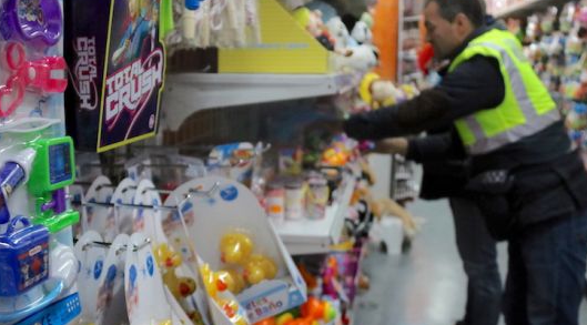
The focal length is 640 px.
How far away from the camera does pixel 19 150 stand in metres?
0.61

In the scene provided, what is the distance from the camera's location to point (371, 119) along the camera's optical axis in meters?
2.49

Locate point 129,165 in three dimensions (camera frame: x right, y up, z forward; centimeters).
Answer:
(-32, -1, 122)

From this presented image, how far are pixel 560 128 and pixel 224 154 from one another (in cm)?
148

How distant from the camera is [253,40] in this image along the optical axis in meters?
1.73

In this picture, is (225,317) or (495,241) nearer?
(225,317)

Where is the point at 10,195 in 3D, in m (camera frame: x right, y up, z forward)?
(-0.27, -0.03, 0.59)

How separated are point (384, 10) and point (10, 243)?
6.29 meters

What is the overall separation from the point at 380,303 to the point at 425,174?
1090 millimetres

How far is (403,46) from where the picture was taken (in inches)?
375

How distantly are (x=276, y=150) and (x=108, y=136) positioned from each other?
1.73m

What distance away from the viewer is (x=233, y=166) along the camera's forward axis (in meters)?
1.53

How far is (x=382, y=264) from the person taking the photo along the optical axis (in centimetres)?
457

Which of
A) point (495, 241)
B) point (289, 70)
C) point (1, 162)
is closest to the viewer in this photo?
point (1, 162)

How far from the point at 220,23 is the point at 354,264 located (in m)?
2.31

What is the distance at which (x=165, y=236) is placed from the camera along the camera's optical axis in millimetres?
1169

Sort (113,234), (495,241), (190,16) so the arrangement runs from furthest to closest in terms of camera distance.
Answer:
(495,241)
(190,16)
(113,234)

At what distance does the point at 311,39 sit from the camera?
186 centimetres

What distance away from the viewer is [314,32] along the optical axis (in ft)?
7.63

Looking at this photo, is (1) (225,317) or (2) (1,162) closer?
(2) (1,162)

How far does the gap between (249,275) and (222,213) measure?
0.15 metres

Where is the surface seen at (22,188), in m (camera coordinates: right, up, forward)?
(-0.26, -0.03, 0.61)
